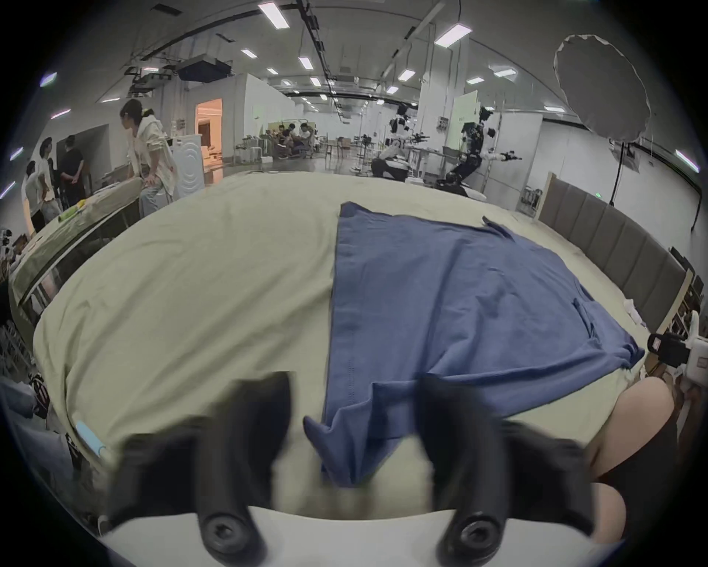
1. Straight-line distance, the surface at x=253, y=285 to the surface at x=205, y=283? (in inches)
2.7 in.
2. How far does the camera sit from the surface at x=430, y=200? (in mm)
707 mm.
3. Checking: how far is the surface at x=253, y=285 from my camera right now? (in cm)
22.8 cm.
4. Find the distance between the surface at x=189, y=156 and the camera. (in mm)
1615 mm.
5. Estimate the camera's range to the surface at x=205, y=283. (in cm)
22.1 cm.
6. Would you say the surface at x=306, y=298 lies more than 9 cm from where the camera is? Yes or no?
Yes.
